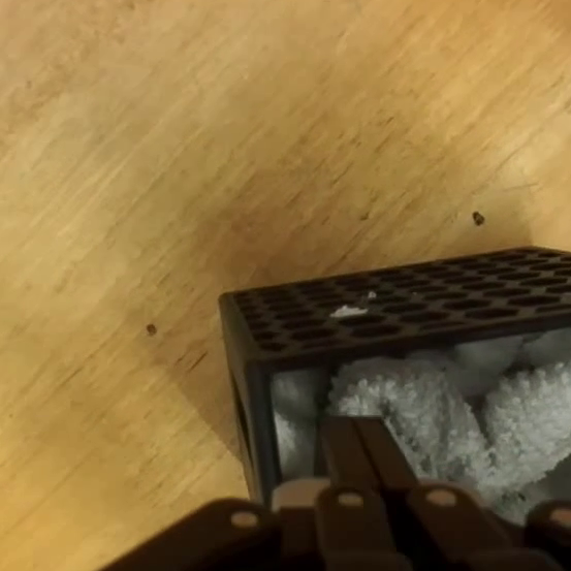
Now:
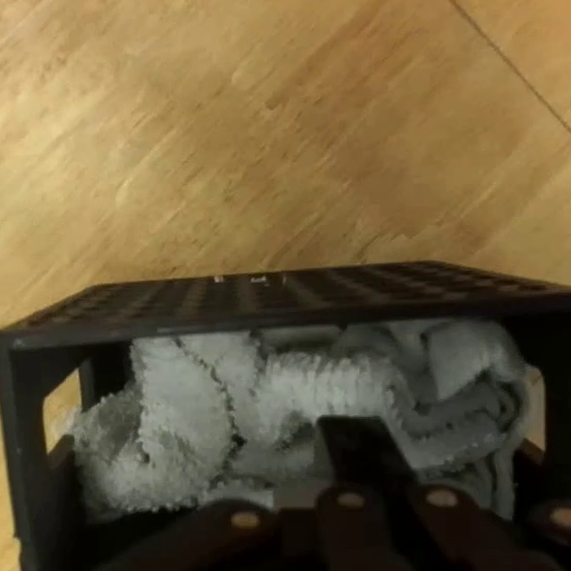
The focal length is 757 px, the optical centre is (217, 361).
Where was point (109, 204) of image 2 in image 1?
[329, 54]
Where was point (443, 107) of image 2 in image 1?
out of view
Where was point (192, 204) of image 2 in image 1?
[409, 54]
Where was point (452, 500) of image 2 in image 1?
on the gripper
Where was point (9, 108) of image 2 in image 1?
out of view
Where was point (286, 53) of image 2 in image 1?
out of view
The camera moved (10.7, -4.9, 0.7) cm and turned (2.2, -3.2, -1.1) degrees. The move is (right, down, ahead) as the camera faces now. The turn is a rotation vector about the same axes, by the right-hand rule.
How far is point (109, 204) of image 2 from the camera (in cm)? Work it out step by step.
Same point in image 1: (329, 54)
Lens distortion: small
Corrected for the turn = (329, 54) rotated by (-2.2, 3.2, 1.1) degrees = (376, 87)
Shift in x = 376 - 109 = 267 px
Pixels from centre = 376 - 217 = 159 px
Depth = (focal length · move right - pixels from centre · move ahead) / shift = (757 · 10.7 - 159 · 0.7) / 267 = (8099.9 - 111.3) / 267 = 7988.6 / 267 = 29.9 cm
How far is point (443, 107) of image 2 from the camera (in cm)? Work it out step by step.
Same point in image 1: out of view, so can't triangulate
Estimated depth ≈ 29.0 cm
